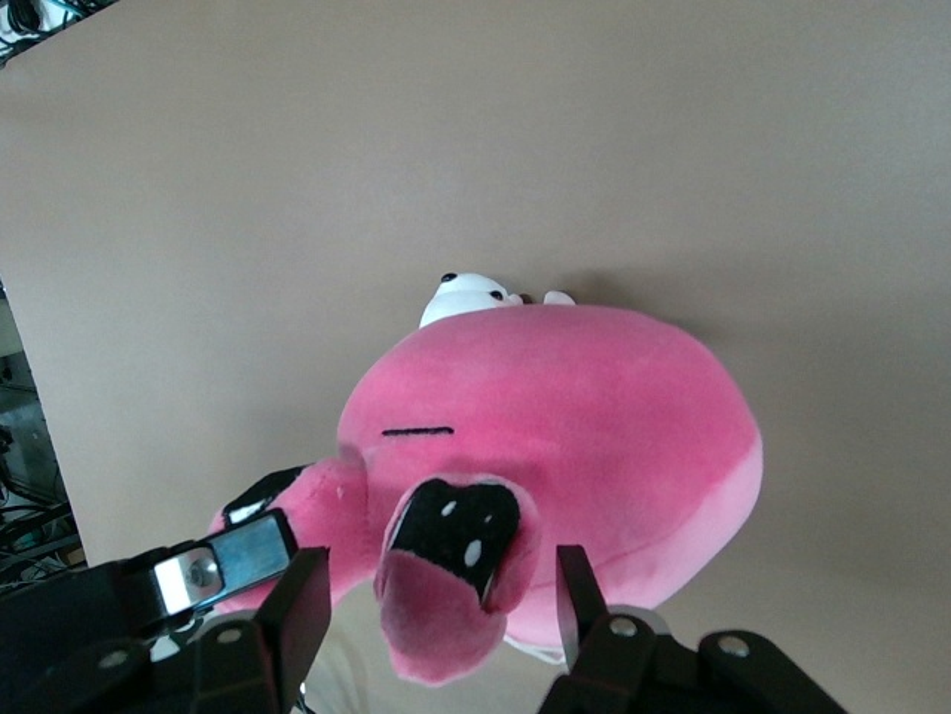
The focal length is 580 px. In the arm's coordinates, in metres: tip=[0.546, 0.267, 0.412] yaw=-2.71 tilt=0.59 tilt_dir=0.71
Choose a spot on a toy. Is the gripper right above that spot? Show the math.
Toy: pixel (565, 403)
Spot straight below the gripper: (441, 568)
Offset right in the picture ~ 0.004 m
Offset up in the picture ~ 0.027 m
Picture right, in the arm's axes = (cos(yaw), sin(yaw)) = (cos(-2.71), sin(-2.71)) = (-0.908, -0.418)
Picture up, in the arm's axes = (-sin(yaw), cos(yaw)) = (0.418, -0.908)
Move = offset right * picture right + offset up * picture up = 0.004 * (-0.908, -0.418) + 0.027 * (0.418, -0.908) = (0.008, -0.026) m
Goal = tip + move = (0.546, 0.267) + (0.008, -0.026) = (0.554, 0.241) m
Length of the move = sqrt(0.008**2 + (-0.026)**2) = 0.027 m
Lined up (within 0.02 m)? 0.027 >= 0.02, so no
